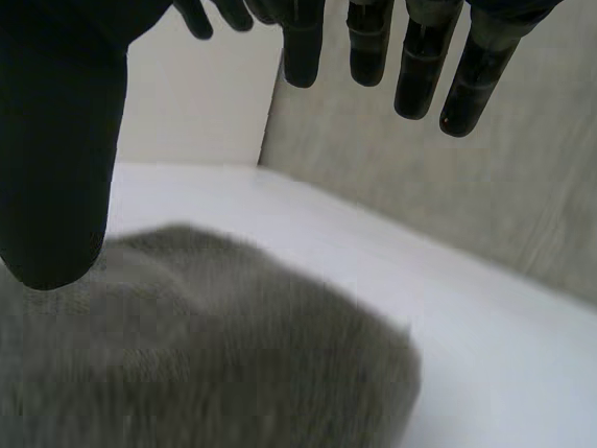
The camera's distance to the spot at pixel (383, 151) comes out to 733 mm.
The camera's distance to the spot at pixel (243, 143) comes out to 870 mm.
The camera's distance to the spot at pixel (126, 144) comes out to 681 mm.
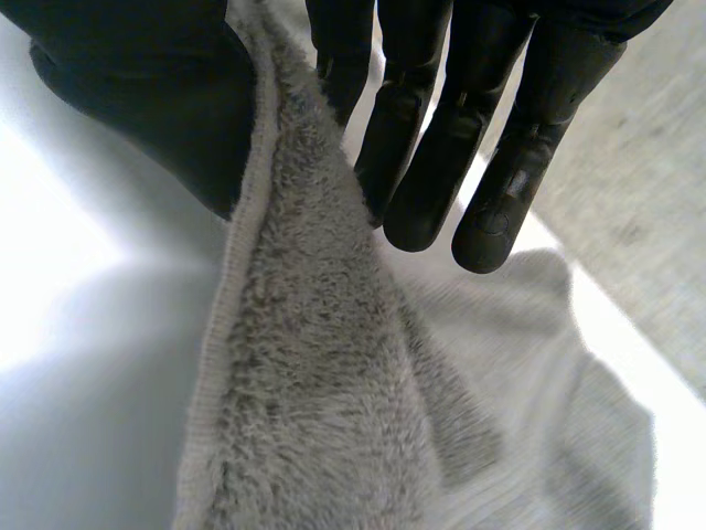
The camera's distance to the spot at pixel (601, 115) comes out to 545 mm.
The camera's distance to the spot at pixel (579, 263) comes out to 576 mm.
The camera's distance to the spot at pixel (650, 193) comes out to 522 mm.
